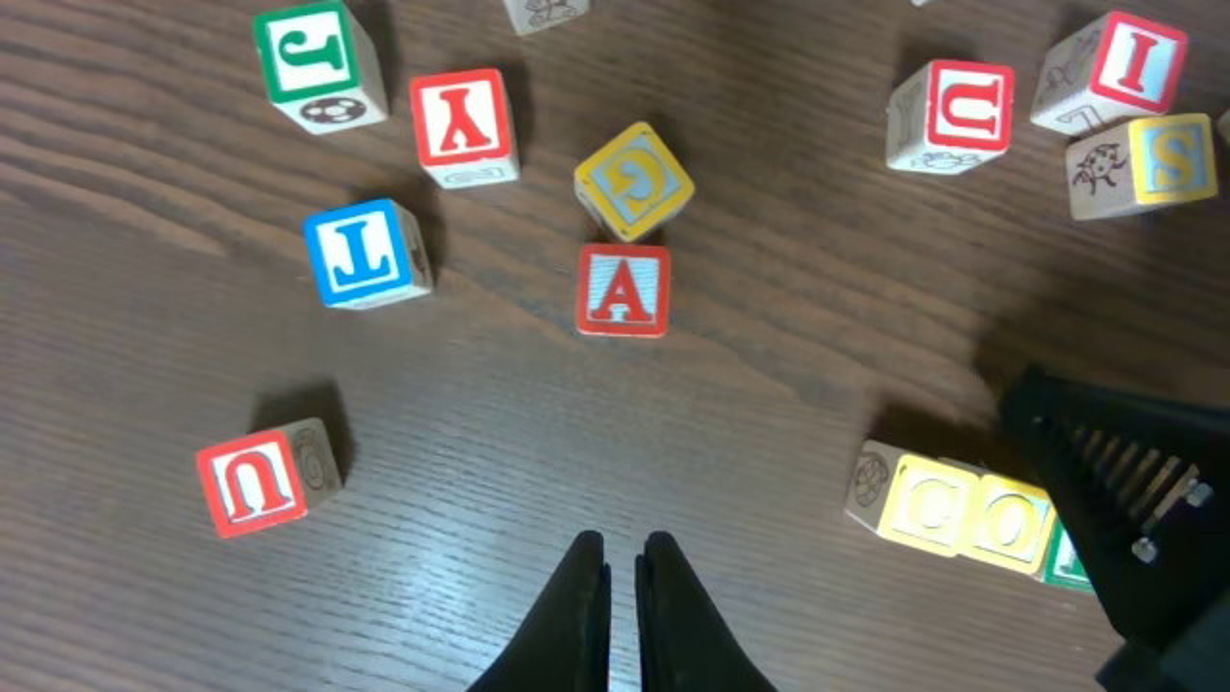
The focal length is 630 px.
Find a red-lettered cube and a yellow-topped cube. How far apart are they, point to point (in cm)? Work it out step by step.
Red-lettered cube: pixel (458, 98), depth ~ 20.4 cm
Yellow-topped cube: pixel (635, 183), depth ~ 20.7 cm
Difference in the image plane ~ 6.4 cm
Depth difference = 20.7 - 20.4 = 0.3 cm
Total distance = sqrt(difference in the image plane**2 + depth difference**2) = sqrt(6.4**2 + 0.3**2) = 6.4 cm
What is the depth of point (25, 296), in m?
0.23
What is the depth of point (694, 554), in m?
0.24
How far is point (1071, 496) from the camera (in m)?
0.19
